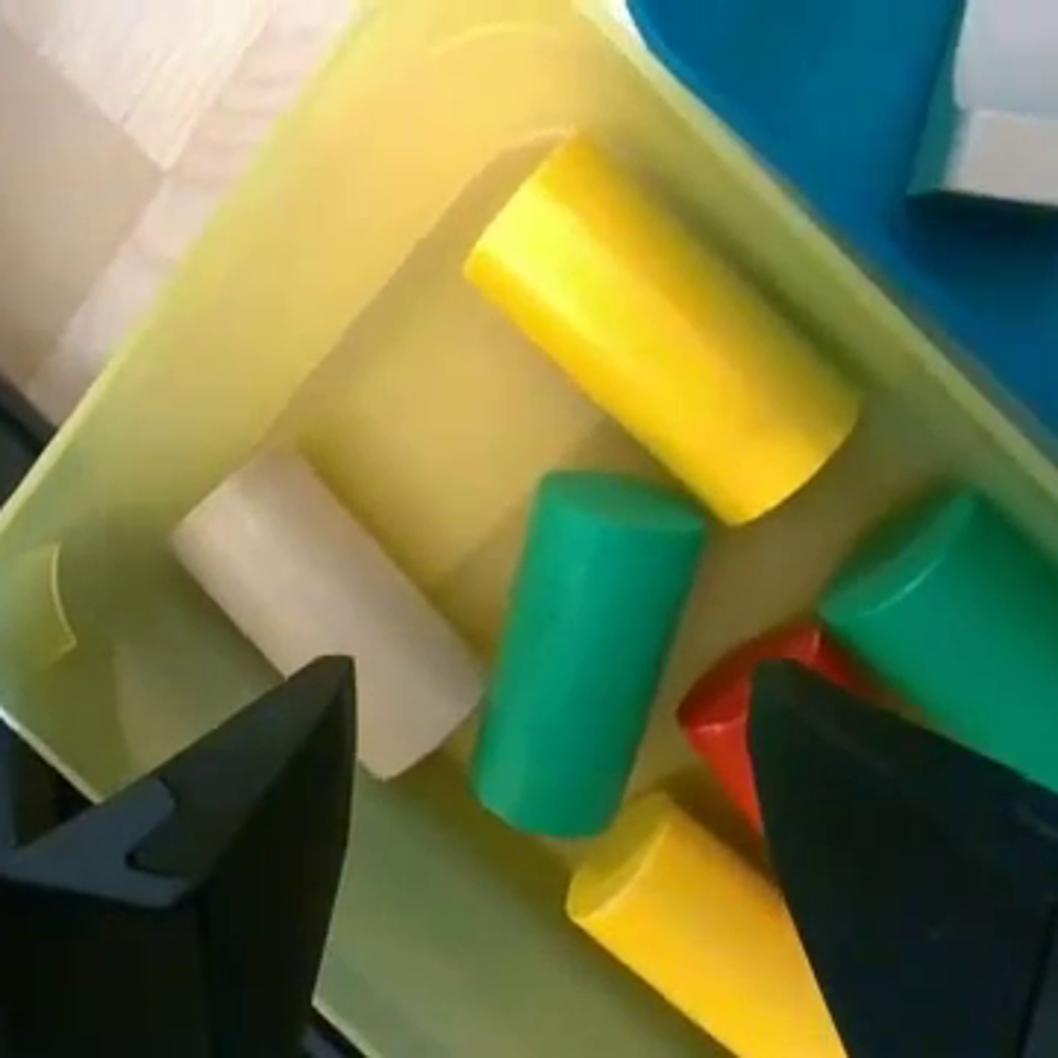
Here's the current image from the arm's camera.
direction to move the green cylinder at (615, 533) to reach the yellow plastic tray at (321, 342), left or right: left
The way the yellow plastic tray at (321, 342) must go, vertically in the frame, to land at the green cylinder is down.
